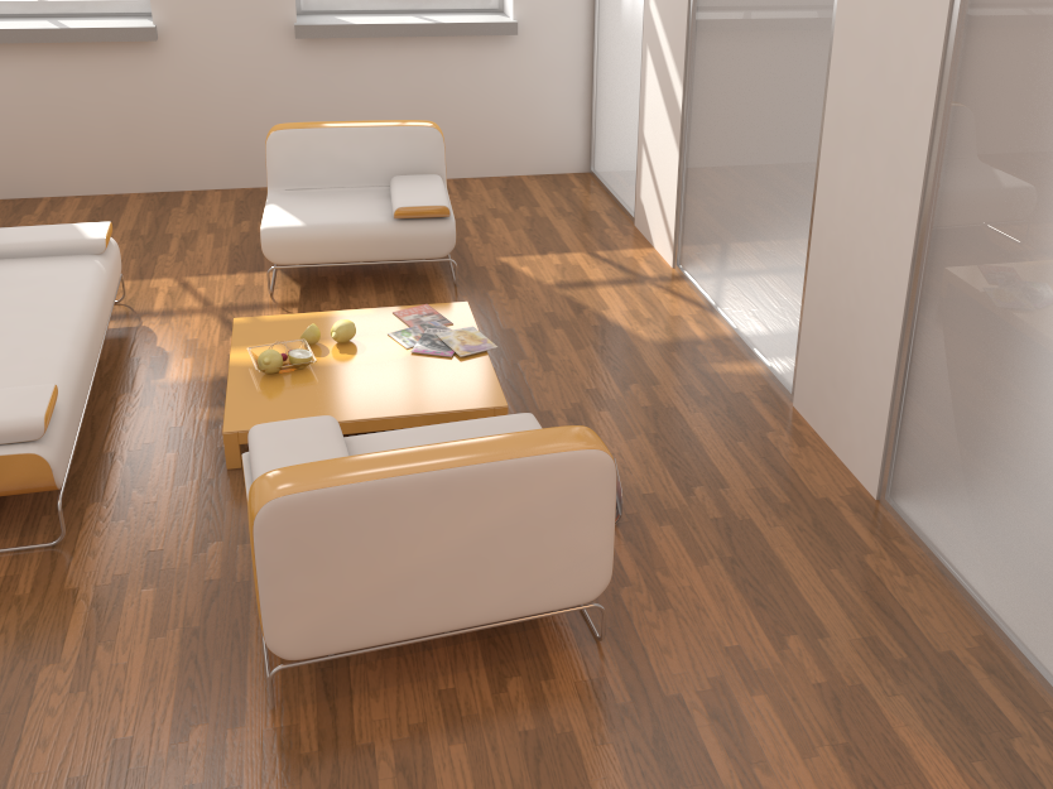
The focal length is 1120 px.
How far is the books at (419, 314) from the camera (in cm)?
479.5
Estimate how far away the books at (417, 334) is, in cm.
463.9
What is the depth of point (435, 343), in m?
4.563
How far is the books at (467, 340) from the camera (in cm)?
457.0
